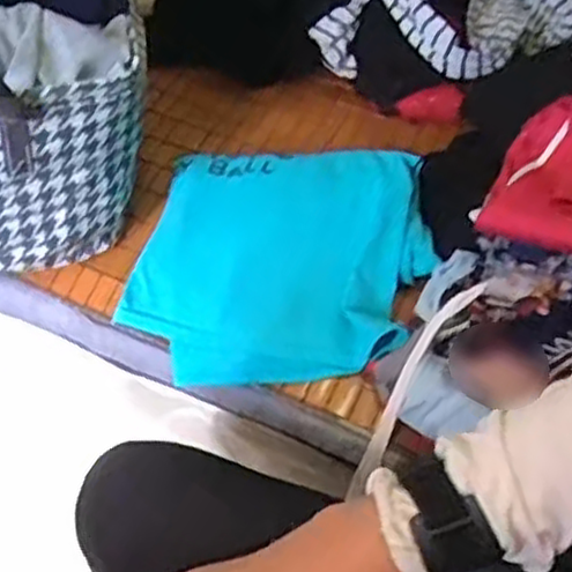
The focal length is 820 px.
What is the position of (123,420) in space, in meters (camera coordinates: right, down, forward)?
(-0.174, 0.143, 0.871)

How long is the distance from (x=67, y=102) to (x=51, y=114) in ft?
0.05

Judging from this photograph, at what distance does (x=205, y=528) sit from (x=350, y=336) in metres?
0.21

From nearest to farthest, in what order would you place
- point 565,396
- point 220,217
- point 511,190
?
1. point 565,396
2. point 511,190
3. point 220,217

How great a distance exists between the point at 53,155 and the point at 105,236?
0.415ft

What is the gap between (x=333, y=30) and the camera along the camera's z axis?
86.9 centimetres

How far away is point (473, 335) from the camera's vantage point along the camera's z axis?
23.20 inches

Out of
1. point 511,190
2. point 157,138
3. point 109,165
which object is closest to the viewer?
point 511,190

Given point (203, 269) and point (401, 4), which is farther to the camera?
point (401, 4)

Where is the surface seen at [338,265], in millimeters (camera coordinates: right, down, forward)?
(43, -18, 713)

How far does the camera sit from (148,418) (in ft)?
2.73

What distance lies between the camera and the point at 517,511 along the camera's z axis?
393mm

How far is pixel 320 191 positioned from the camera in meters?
0.74

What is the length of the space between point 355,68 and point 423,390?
404mm

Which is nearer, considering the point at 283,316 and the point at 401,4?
the point at 283,316

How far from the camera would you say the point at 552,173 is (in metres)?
0.59

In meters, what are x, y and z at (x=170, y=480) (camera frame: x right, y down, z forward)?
(-0.081, 0.135, 0.575)

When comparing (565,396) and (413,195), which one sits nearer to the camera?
(565,396)

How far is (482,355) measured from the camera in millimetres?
596

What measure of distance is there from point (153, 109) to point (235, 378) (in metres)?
0.33

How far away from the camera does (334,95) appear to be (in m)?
0.91

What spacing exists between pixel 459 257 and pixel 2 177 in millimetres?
380

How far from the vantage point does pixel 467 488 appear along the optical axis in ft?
1.30
